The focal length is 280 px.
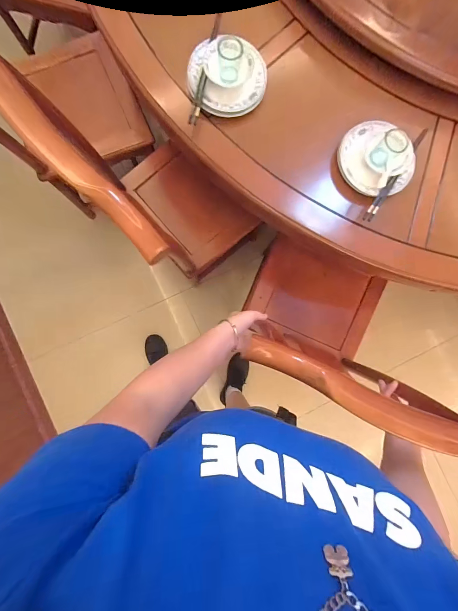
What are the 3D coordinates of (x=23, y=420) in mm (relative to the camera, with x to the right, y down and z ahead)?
(-798, 445, 1091)

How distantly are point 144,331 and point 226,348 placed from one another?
41.05 inches

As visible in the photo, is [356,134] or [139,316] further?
[139,316]

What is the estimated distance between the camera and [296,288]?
971 mm

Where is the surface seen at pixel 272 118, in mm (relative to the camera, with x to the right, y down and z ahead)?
(129, -551, 830)

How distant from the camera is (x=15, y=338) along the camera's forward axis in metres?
1.20

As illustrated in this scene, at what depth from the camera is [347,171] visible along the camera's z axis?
61.8 centimetres

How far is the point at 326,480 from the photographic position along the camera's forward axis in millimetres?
229

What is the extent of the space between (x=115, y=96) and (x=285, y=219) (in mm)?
746

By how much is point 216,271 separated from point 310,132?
66.2 cm

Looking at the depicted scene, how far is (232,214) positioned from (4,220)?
0.99m

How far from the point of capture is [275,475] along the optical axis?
0.715 ft

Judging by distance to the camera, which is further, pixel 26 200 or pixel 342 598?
pixel 26 200

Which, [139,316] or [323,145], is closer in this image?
[323,145]

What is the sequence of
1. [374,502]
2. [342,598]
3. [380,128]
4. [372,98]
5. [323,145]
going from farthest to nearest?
[323,145] > [372,98] > [380,128] > [374,502] > [342,598]

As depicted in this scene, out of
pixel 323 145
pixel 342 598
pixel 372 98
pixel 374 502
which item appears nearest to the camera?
pixel 342 598

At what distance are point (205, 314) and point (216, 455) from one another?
1130mm

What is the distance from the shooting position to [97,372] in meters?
1.41

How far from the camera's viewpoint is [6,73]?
39.4 cm

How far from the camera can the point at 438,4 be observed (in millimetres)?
733

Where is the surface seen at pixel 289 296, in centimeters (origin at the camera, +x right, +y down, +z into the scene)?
(20.8, -3.1, 97.5)

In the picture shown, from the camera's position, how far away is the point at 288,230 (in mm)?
655

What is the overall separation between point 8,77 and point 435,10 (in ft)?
3.40
